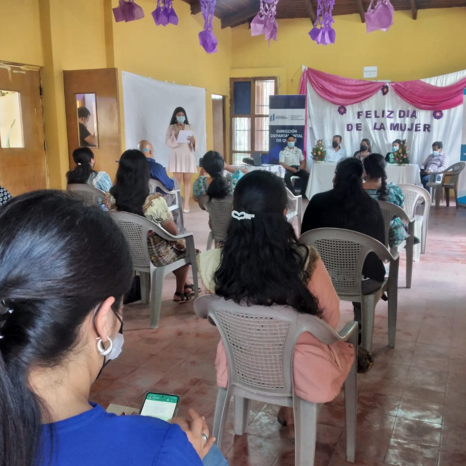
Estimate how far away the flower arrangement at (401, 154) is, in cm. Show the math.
Opposite edges: (402, 141), (402, 164)
True span ≈ 36.8 cm
Span in pixels = 164 - 141 = 23 px
Focal length ≈ 520 px
Depth = focal length × true span / span in pixels = 520 × 36.8 / 23 = 832.0 cm
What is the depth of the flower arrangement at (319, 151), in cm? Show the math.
Opposite edges: (318, 139), (318, 161)
True span ≈ 36.4 cm
Span in pixels = 161 - 139 = 22 px
Depth = focal length × true span / span in pixels = 520 × 36.4 / 22 = 860.4 cm
